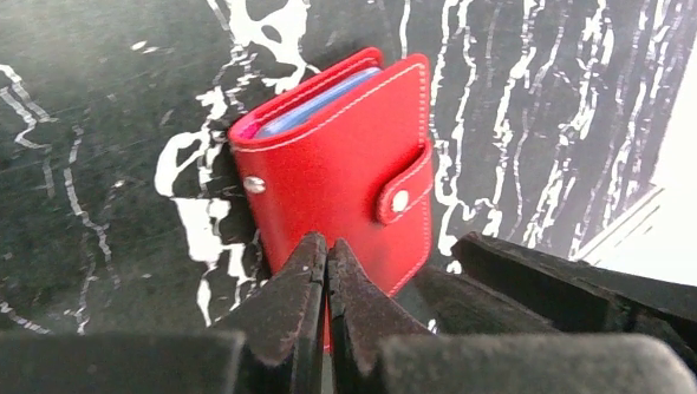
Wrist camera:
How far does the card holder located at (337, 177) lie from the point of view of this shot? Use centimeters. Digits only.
17.1
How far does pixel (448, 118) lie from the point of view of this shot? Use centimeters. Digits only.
24.5
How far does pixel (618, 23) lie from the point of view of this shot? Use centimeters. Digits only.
34.7
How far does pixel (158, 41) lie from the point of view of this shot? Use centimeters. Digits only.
13.4
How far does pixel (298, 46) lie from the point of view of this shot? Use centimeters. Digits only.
16.7
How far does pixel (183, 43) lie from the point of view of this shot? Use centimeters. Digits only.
13.9
